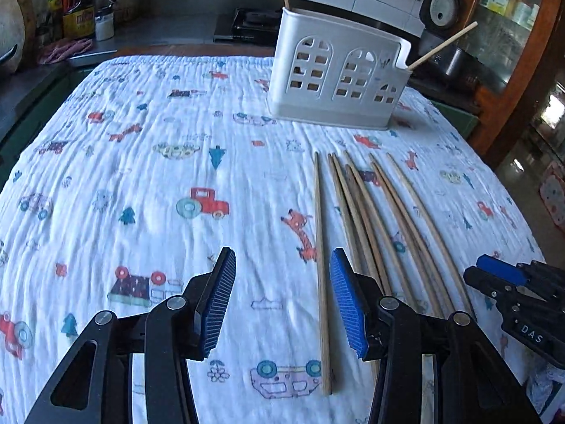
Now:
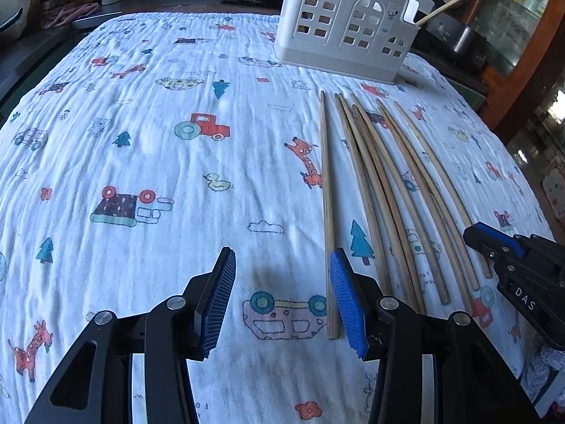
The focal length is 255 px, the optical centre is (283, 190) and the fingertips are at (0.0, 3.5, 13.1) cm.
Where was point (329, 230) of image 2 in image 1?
[323, 303]
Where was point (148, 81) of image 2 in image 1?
[146, 146]
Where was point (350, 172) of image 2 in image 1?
[342, 241]
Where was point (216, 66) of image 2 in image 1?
[211, 128]
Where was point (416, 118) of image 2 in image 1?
[408, 168]
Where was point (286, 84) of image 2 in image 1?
[281, 147]
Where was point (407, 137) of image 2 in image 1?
[399, 192]
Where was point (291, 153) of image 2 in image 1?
[287, 228]
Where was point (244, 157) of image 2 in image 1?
[243, 236]
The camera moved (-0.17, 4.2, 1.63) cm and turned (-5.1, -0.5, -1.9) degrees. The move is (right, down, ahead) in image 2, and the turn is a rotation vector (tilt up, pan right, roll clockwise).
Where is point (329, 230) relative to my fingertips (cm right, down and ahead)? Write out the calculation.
Match in image 1: (323, 303)
Lens distortion: too large to triangulate
Estimated depth ~ 16.0 cm
Right of the camera = (x - centre x) * depth / focal length = (329 - 283) * 16.0 / 255 = 2.9 cm
Down from the camera = (y - centre y) * depth / focal length = (230 - 190) * 16.0 / 255 = 2.5 cm
From the fingertips = (right, down, depth) - fingertips = (2.9, 2.5, 16.0) - (0.0, 3.5, 13.1) = (2.9, -1.0, 2.9) cm
Between the fingers? no
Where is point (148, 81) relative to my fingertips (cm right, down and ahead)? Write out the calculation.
Match in image 1: (146, 146)
Lens distortion: too large to triangulate
Estimated depth ~ 22.7 cm
Right of the camera ~ -14.4 cm
Down from the camera ~ -11.7 cm
From the fingertips = (right, down, depth) - fingertips = (-14.4, -11.7, 22.7) - (0.0, 3.5, 13.1) = (-14.4, -15.2, 9.6) cm
Between the fingers? no
